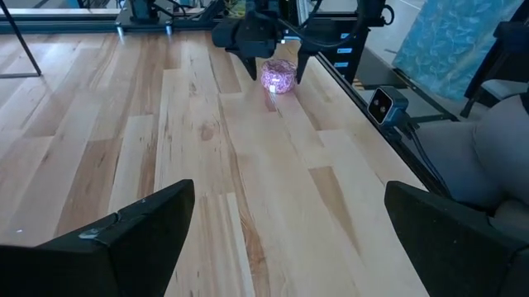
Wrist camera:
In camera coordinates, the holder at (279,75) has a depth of 442 millimeters.
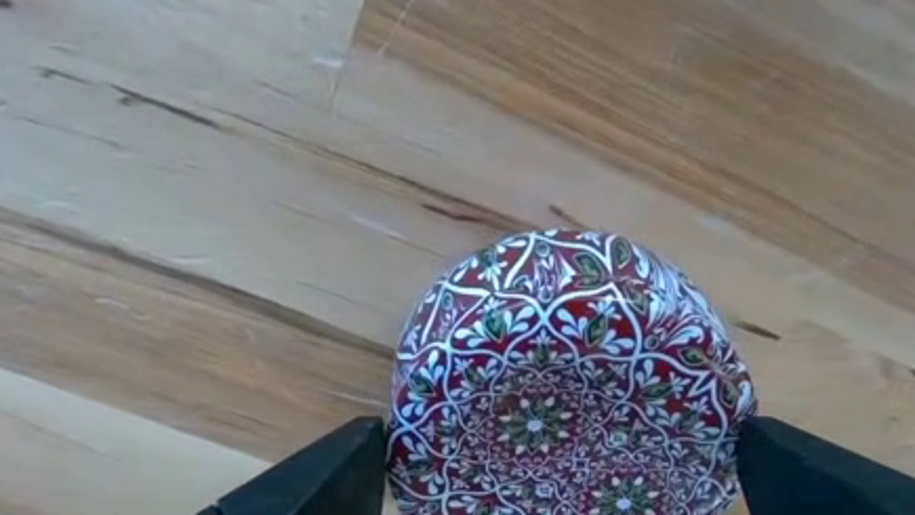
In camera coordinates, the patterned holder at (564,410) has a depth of 104 millimeters.
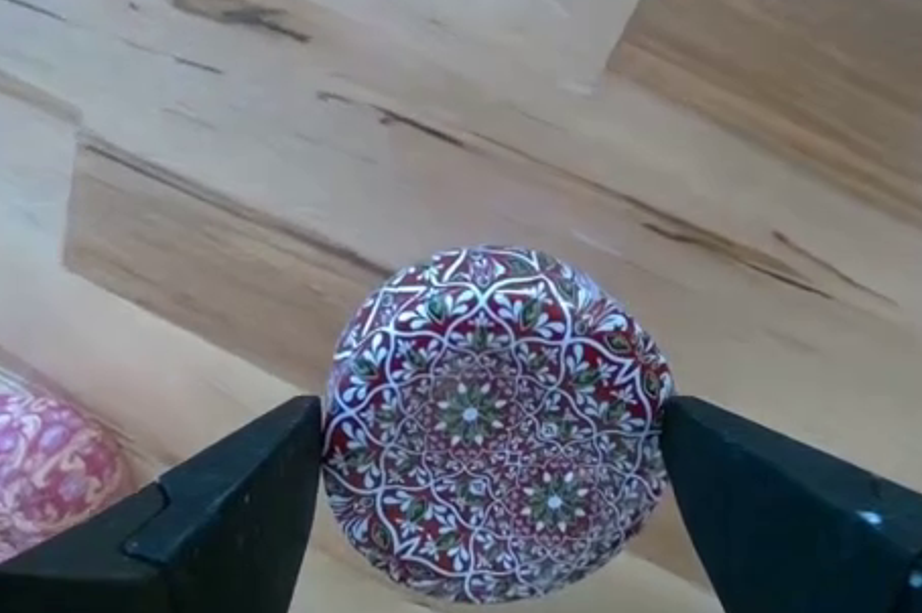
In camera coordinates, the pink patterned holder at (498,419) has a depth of 104 millimeters.
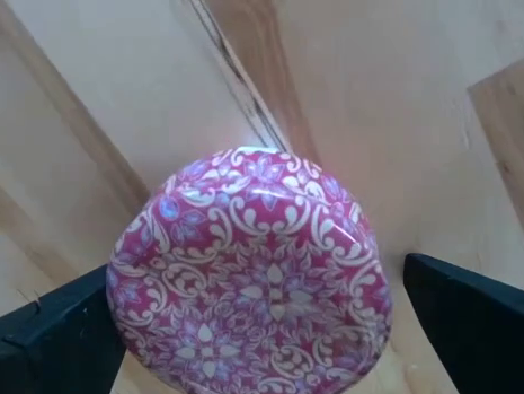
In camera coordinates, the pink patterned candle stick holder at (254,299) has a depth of 77 millimeters.
